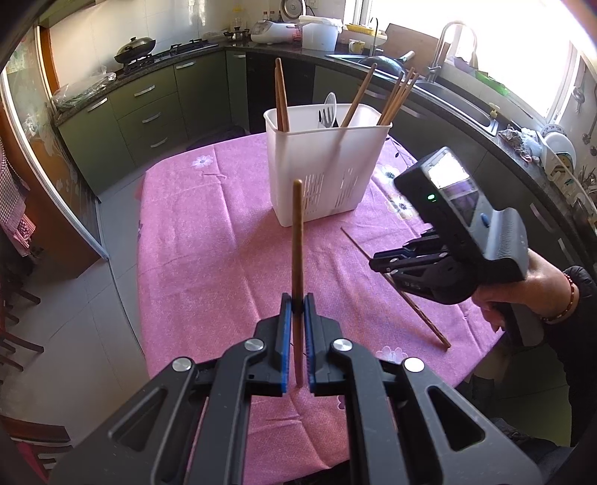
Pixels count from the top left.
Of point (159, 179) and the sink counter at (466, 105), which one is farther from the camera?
the sink counter at (466, 105)

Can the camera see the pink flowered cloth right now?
yes

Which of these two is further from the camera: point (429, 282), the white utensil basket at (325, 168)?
the white utensil basket at (325, 168)

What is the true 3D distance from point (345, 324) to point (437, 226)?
0.166 m

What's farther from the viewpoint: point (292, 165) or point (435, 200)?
point (292, 165)

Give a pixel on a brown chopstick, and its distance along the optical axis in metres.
(297, 239), 0.134 m

